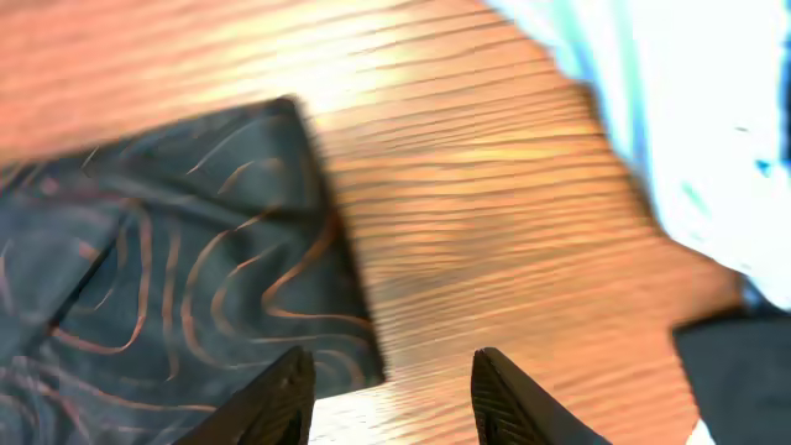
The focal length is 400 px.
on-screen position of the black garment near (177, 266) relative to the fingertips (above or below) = Above.
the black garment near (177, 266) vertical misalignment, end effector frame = 3 cm down.
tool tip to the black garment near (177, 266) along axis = 10 cm.
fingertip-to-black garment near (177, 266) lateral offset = 11 cm to the left.
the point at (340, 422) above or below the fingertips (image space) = Below.
